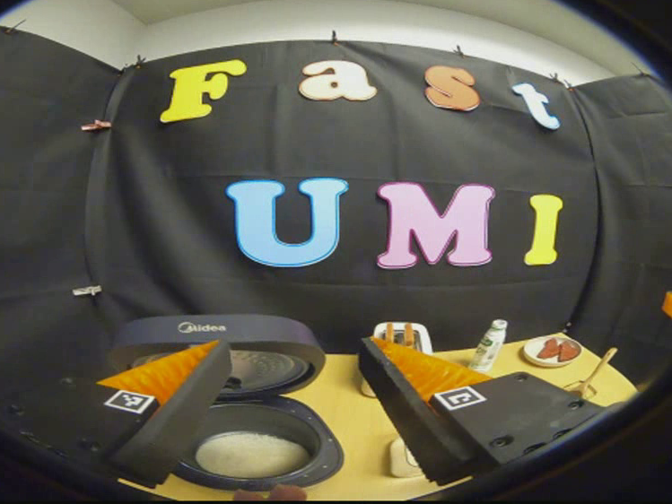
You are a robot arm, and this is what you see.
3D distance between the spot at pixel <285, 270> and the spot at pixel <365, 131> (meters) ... 0.513
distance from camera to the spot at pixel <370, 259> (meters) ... 0.815
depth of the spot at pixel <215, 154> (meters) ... 0.726
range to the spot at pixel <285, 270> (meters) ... 0.810
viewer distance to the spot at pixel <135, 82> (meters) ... 0.633
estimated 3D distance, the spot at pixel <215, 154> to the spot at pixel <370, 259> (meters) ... 0.566
